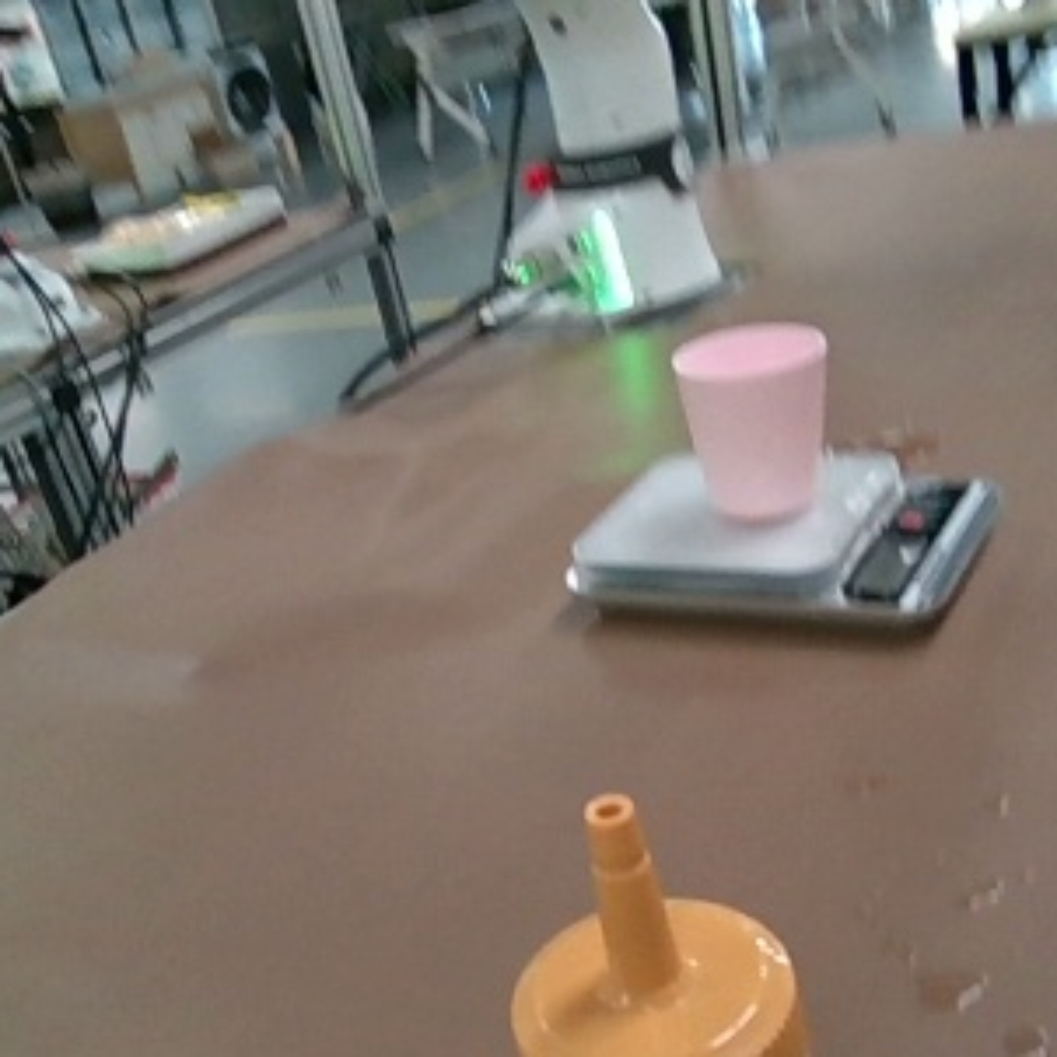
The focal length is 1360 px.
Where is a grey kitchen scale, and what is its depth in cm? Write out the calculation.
Location: (880, 554)
Opposite edges: (592, 525), (980, 547)
Size in the image = sqrt((980 - 592)^2 + (547 - 525)^2) = 389 px
Actual size: about 20.0 cm
Distance from the camera = focal length * actual size / size in the image = 1360 * 20.0 / 389 = 69.9 cm
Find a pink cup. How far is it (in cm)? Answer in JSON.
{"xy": [750, 379], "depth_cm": 65.5}
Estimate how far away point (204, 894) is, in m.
0.586
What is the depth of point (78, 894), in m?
0.608
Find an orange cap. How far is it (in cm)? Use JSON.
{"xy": [656, 1016], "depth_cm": 23.7}
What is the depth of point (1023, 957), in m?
0.449
